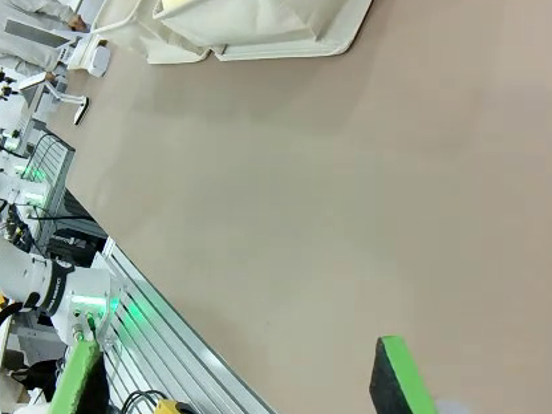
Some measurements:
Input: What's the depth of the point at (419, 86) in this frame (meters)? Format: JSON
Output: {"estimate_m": 0.374}
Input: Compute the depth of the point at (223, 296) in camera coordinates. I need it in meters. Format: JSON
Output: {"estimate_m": 0.484}
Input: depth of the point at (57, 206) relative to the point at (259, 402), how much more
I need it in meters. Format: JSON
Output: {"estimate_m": 1.277}
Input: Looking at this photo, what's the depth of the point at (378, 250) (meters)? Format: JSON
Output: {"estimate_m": 0.358}
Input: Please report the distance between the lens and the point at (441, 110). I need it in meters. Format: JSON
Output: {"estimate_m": 0.350}
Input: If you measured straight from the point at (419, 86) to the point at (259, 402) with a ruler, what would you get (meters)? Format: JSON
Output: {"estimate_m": 0.451}
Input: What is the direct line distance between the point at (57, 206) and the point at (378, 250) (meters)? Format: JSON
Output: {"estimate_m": 1.823}
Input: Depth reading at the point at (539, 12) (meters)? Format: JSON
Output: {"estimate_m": 0.301}
